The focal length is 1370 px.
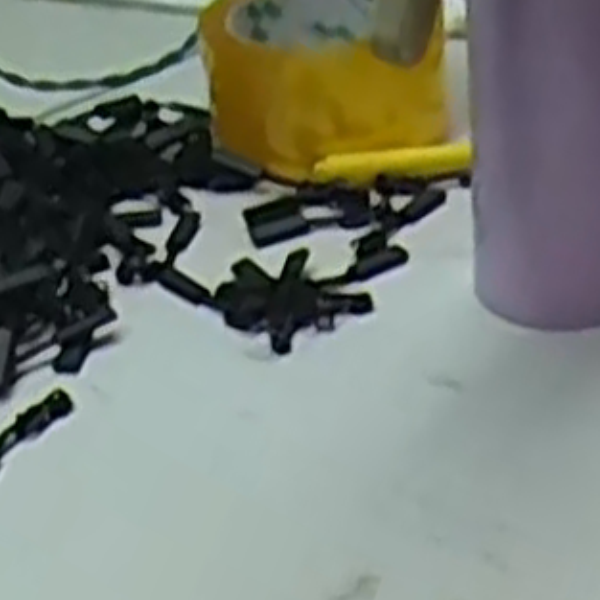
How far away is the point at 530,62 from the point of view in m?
0.449

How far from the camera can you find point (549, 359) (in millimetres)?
466

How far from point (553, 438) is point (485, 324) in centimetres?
7.2

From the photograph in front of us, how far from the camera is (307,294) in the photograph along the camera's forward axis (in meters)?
0.501

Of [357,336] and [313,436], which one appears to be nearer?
[313,436]

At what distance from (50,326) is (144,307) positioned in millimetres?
36

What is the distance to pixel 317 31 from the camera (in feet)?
2.094

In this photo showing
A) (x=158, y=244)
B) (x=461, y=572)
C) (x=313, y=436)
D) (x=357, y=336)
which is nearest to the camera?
(x=461, y=572)

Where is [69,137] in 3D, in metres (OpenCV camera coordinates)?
(-0.098, -0.068, 0.599)

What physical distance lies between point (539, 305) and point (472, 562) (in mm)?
130

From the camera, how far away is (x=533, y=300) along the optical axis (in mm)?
482

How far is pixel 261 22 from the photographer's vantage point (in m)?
0.626

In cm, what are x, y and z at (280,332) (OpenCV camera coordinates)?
(-0.7, 1.2, 48.5)

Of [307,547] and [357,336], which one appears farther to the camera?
[357,336]

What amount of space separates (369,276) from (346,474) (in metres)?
0.113

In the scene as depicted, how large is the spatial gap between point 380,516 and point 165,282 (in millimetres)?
162

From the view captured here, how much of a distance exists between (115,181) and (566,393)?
23.2 cm

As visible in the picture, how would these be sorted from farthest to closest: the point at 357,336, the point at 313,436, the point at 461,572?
the point at 357,336 > the point at 313,436 > the point at 461,572

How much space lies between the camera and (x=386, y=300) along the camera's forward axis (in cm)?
49.9

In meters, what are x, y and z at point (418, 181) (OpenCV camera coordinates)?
(0.049, -0.048, 0.566)

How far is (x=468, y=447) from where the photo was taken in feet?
1.387

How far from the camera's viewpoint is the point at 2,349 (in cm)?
47.9
